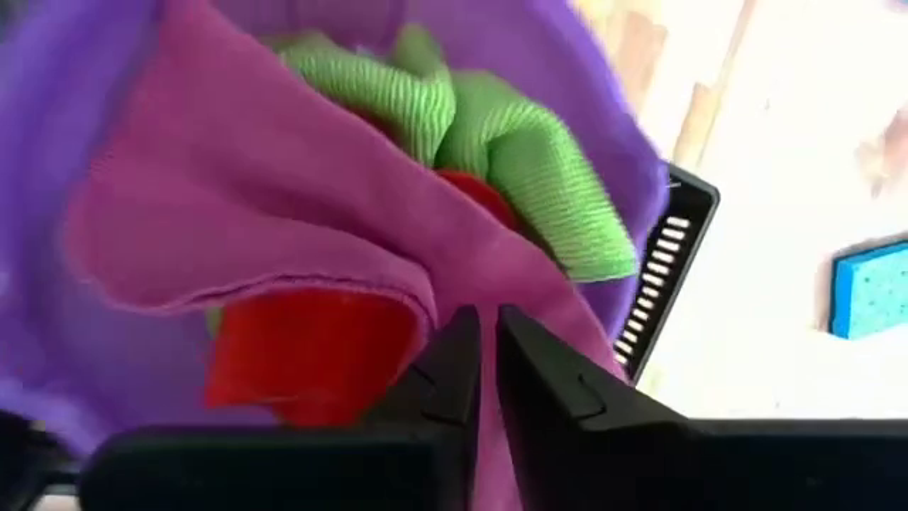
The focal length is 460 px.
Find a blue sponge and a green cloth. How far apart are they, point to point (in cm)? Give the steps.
Blue sponge: pixel (868, 271), depth ≈ 33.6 cm
Green cloth: pixel (471, 128), depth ≈ 13.3 cm
Difference across the image ≈ 30.6 cm
Depth difference = 33.6 − 13.3 = 20.3 cm
Distance = √(difference across the image² + depth difference²) = √(30.6² + 20.3²) = 36.7 cm
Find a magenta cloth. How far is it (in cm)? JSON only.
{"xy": [247, 196], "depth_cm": 13.1}
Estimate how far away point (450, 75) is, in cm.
13.7
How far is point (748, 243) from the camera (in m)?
0.32
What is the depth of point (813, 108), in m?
0.31
